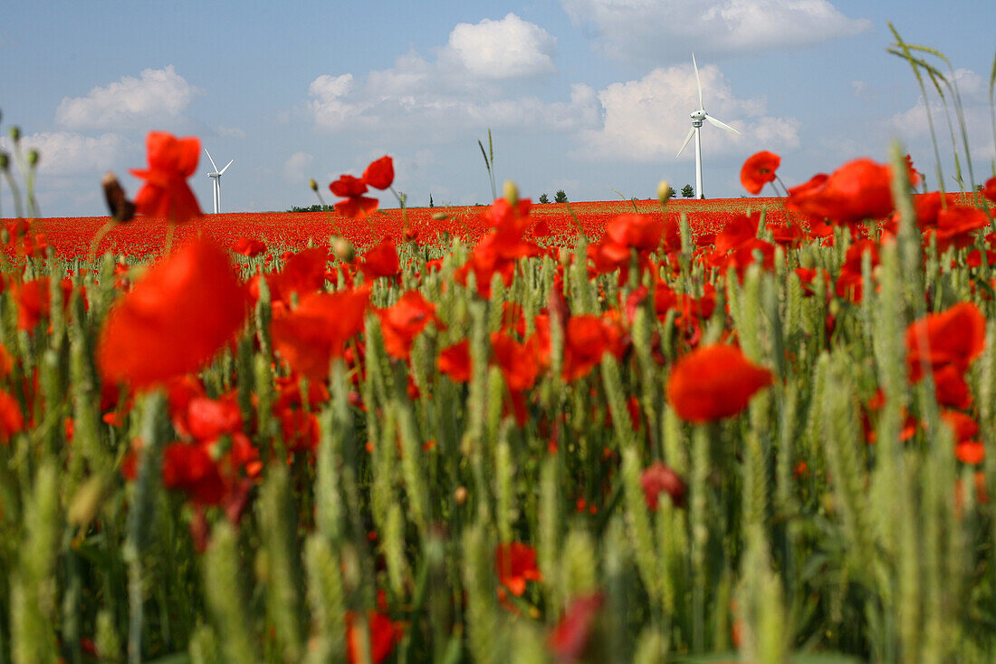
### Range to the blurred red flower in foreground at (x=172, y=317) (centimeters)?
44.9cm.

